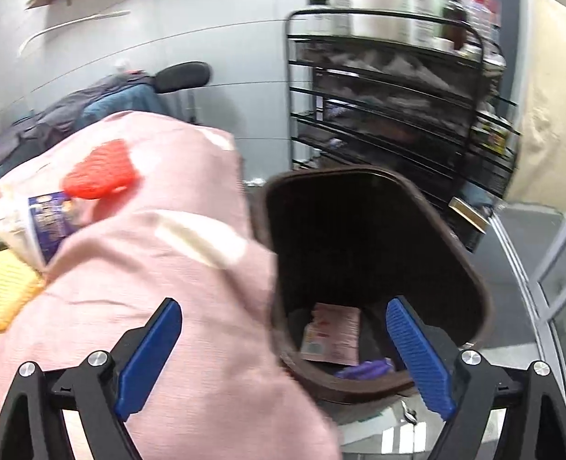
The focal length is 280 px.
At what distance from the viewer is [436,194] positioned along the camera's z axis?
1.687ft

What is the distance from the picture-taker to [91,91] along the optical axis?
2.734 feet

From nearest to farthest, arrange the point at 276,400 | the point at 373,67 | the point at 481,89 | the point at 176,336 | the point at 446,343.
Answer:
the point at 446,343
the point at 176,336
the point at 276,400
the point at 481,89
the point at 373,67

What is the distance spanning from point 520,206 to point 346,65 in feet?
4.853

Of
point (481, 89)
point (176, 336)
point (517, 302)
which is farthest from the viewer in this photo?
point (517, 302)

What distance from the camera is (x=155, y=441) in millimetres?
91

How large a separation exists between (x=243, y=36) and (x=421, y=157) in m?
0.983

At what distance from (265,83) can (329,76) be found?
669 millimetres

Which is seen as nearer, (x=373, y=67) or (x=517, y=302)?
(x=373, y=67)

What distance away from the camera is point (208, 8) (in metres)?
0.944

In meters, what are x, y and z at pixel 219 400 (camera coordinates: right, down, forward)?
(-0.032, 0.085, 0.119)

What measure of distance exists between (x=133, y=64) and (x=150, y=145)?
4.273ft

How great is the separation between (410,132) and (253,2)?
36.83 inches

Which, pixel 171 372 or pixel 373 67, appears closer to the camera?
pixel 171 372

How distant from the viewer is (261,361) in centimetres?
16.7

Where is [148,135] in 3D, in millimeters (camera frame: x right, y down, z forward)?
(-187, -130, 343)

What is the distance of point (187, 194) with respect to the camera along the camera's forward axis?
0.253 metres

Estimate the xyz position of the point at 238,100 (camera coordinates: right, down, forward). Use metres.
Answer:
(-0.214, -0.617, 1.238)

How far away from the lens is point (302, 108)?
2.408 feet

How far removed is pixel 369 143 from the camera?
593mm

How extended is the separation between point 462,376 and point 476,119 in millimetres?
474

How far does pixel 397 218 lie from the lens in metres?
0.368

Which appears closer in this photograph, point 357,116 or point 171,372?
point 171,372
